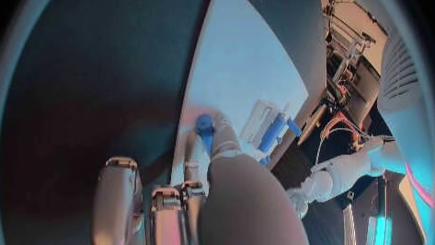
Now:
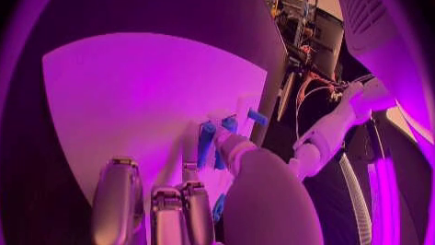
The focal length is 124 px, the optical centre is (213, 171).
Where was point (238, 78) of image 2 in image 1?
[292, 86]
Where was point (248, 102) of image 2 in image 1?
[287, 110]
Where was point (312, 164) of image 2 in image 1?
[324, 191]
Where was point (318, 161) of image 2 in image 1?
[330, 191]
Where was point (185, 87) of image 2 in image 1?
[267, 71]
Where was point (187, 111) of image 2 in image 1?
[261, 88]
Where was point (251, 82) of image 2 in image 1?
[297, 94]
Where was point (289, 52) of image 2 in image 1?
[327, 85]
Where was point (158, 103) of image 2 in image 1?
[253, 69]
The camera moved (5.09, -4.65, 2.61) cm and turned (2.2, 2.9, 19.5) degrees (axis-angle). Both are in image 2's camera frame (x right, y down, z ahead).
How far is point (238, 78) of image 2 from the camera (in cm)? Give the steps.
In image 1: (292, 86)
Lens distortion: too large to triangulate
Depth by eye ≈ 17.4 cm
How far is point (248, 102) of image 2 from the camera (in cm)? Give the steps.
In image 1: (287, 110)
Lens distortion: too large to triangulate
Depth by eye ≈ 24.6 cm
